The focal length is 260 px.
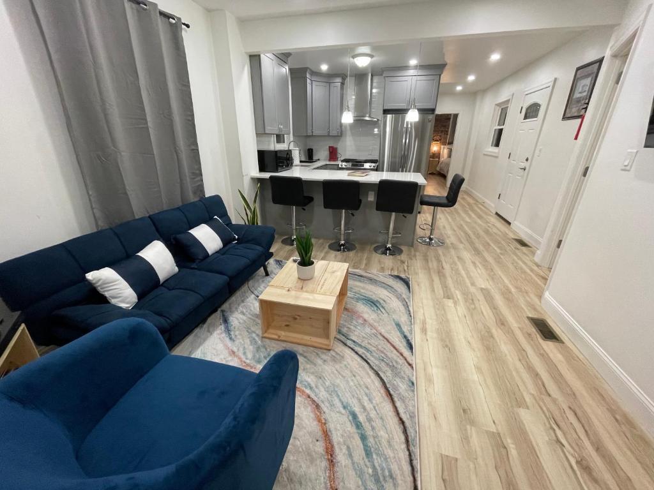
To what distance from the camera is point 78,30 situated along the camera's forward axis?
5.53 feet

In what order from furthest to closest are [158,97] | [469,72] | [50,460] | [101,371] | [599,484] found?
1. [469,72]
2. [158,97]
3. [599,484]
4. [101,371]
5. [50,460]

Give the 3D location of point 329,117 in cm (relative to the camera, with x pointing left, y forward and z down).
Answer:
(-6, 537, -261)

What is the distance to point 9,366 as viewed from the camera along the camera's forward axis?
47.3 inches

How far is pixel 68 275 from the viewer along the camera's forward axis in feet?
5.19

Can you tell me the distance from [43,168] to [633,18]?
431 centimetres

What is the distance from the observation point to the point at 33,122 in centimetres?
160

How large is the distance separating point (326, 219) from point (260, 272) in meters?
1.31

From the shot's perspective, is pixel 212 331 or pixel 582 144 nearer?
pixel 212 331

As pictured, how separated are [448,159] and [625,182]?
8.37 m

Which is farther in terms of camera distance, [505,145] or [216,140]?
[505,145]

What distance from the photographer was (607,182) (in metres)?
1.84

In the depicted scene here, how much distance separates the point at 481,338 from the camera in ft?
6.65

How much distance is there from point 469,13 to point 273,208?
10.1 ft

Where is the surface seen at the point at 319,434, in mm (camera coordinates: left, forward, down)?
(38, 1363, 981)

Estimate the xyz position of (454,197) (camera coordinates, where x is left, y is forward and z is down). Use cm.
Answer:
(-163, 338, -61)

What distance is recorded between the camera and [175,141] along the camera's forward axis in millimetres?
2473

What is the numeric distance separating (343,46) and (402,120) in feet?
8.11

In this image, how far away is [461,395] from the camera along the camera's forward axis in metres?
1.58

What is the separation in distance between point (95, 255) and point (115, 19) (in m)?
1.72

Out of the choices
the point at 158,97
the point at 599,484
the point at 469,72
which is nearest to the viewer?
the point at 599,484

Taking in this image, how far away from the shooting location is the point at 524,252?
3.55m

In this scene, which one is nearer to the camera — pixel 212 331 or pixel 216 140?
pixel 212 331
